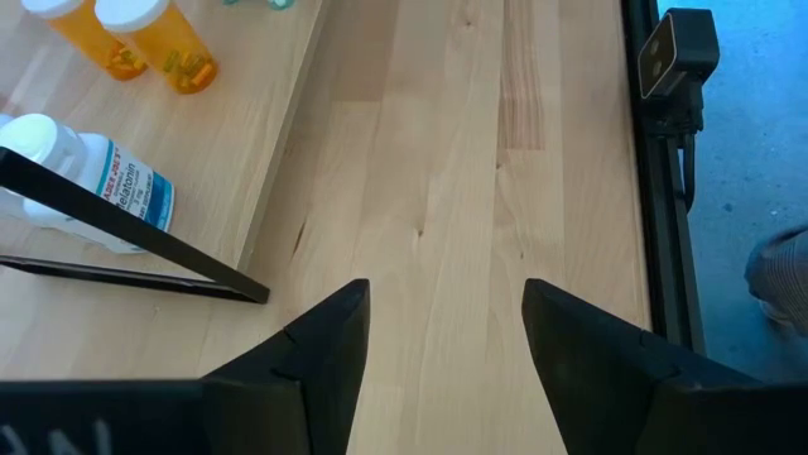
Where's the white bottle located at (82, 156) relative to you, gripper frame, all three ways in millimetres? 174mm left, 22mm up, 107mm forward
